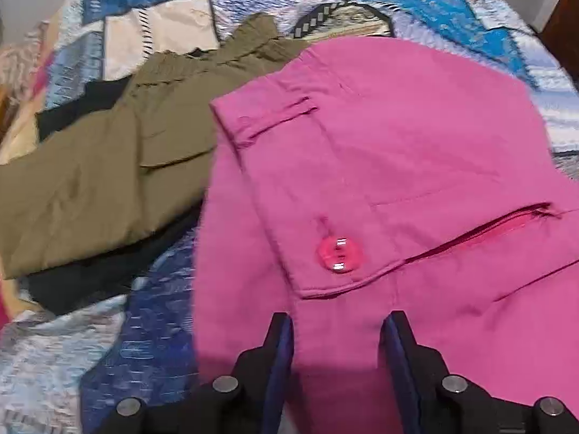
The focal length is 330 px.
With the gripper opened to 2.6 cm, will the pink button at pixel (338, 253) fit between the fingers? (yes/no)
Yes.

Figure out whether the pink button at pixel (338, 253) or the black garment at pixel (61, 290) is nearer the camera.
The pink button.

